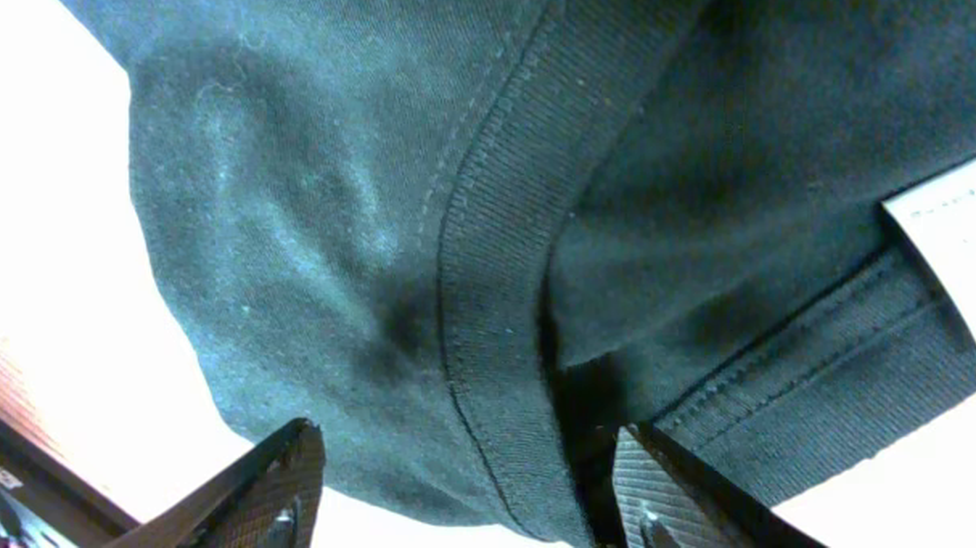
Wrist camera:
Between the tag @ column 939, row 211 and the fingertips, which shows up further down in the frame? In the frame, the fingertips appear further down.
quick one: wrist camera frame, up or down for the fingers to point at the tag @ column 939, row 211 Looks like up.
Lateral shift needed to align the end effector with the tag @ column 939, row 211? My estimate is 8.0 cm right.
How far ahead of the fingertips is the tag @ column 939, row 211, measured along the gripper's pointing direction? Approx. 1.1 cm.
